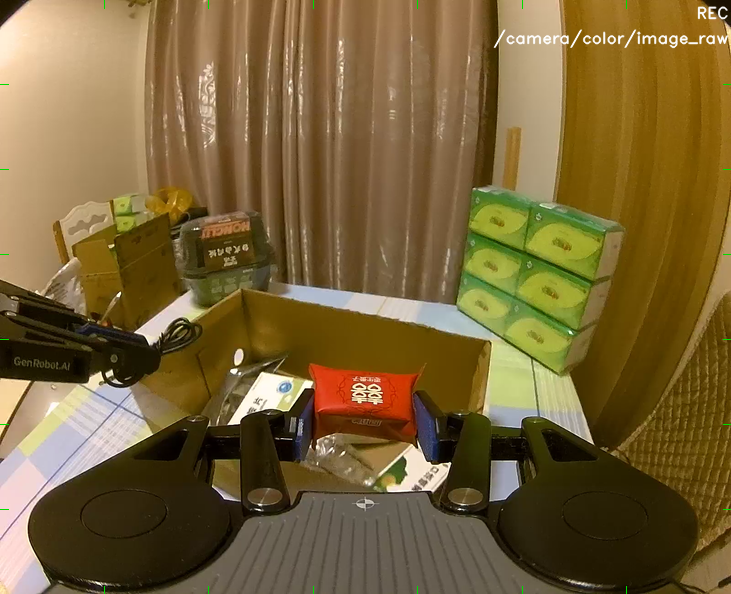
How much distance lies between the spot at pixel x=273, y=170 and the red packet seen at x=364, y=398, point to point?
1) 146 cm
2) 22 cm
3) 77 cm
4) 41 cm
1
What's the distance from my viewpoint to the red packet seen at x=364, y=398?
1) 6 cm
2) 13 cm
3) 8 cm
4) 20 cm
2
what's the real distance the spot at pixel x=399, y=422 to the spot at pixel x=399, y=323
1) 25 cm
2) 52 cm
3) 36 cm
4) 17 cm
1
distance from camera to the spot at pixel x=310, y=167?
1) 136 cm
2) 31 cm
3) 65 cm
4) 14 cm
1
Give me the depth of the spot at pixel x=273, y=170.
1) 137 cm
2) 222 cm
1
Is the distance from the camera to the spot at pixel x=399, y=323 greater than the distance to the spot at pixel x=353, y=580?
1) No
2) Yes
2
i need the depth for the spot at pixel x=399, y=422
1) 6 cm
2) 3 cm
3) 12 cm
3
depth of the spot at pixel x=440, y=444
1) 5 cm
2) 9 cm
2
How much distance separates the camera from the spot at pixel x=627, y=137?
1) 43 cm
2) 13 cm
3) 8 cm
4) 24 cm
1
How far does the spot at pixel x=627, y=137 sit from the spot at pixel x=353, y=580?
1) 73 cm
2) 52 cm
1
